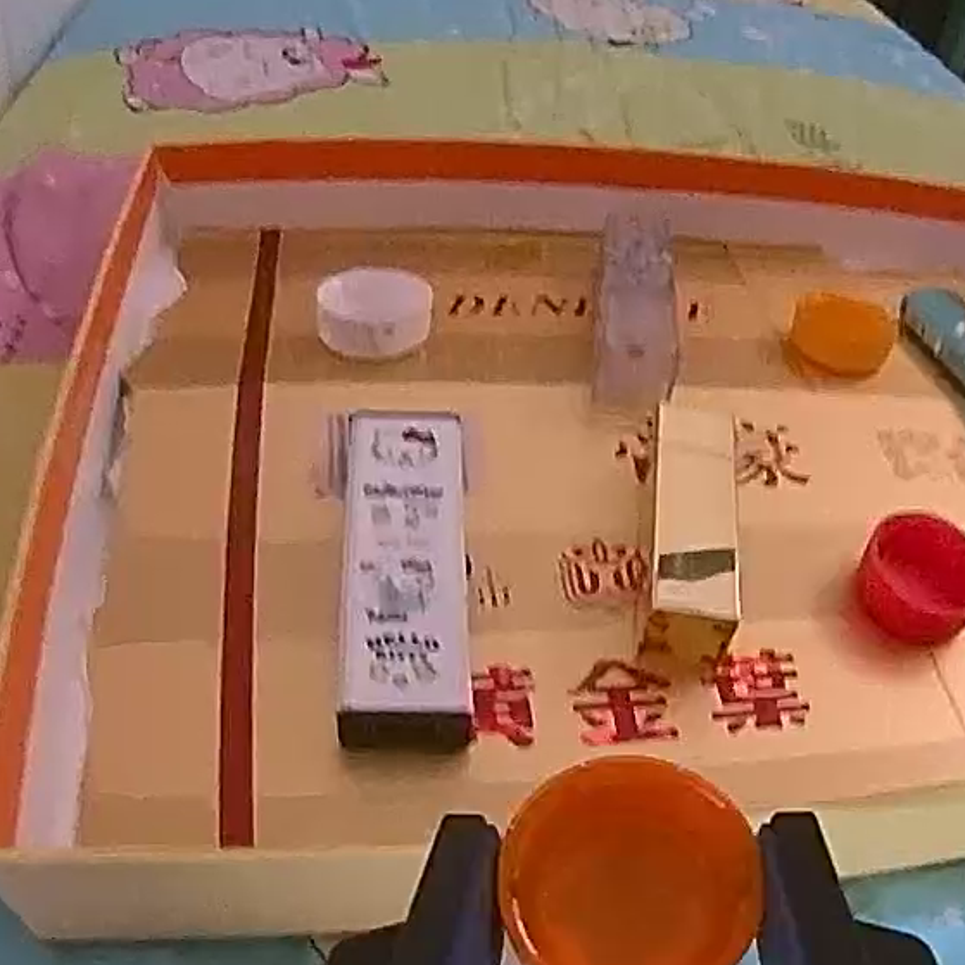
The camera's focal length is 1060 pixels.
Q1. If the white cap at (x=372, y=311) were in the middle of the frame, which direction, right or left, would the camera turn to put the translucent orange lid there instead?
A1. right

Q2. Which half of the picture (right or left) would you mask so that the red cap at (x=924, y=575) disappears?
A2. right

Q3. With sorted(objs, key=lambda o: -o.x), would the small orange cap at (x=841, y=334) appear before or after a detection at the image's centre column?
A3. before

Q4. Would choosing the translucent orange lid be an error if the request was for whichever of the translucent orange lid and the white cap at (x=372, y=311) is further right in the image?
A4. no

